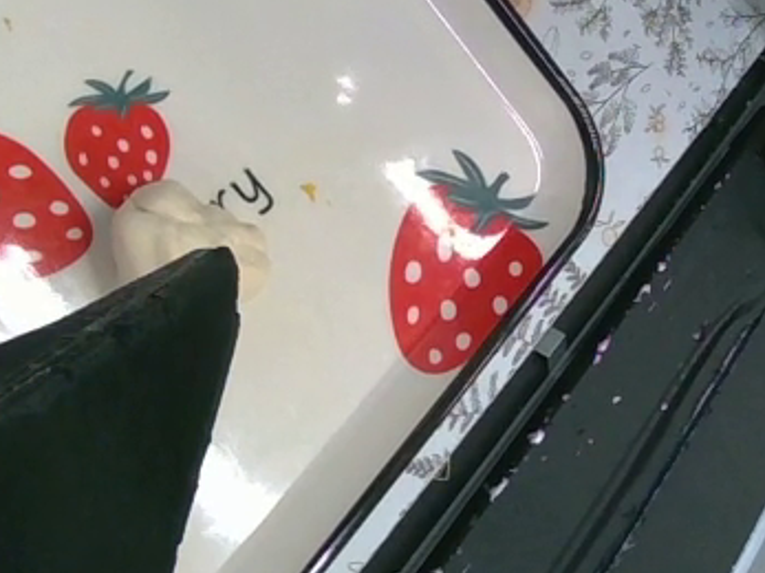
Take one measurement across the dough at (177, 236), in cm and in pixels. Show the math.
True span ≈ 4.5 cm
Endpoints: (110, 227), (265, 249)
Span in the image = sqrt((265 - 110)^2 + (249 - 227)^2) = 157 px
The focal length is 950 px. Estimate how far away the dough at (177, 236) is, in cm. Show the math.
Depth = focal length * true span / span in the image = 950 * 4.5 / 157 = 27.2 cm
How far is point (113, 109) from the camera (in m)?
0.301
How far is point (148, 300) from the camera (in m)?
0.116
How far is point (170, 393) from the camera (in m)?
0.120
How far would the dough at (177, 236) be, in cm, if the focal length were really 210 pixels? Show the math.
Depth = focal length * true span / span in the image = 210 * 4.5 / 157 = 6.0 cm
